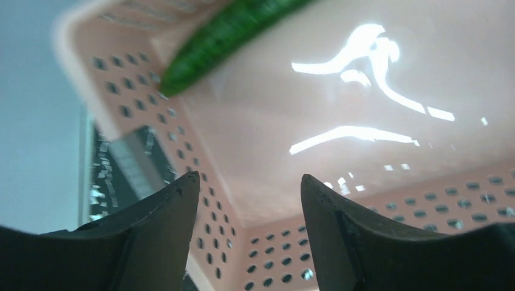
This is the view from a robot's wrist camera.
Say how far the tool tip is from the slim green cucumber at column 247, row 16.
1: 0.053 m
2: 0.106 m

2

